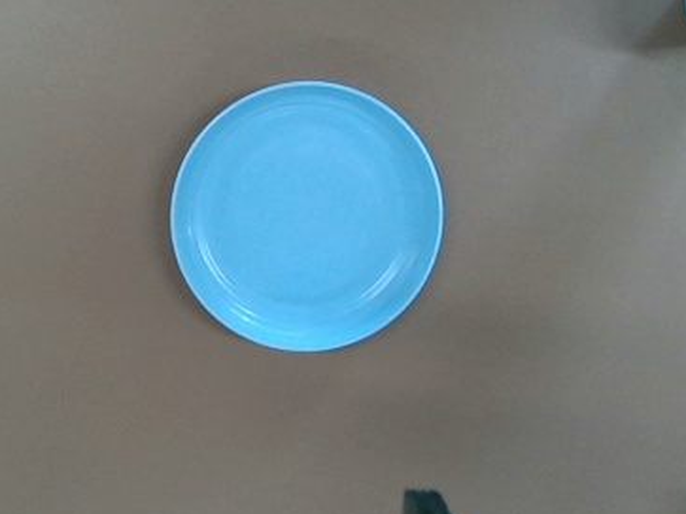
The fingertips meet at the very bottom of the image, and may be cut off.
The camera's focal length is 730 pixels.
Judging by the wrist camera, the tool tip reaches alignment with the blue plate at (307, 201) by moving up.
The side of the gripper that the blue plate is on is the right.
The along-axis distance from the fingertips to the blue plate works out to 39.2 centimetres.
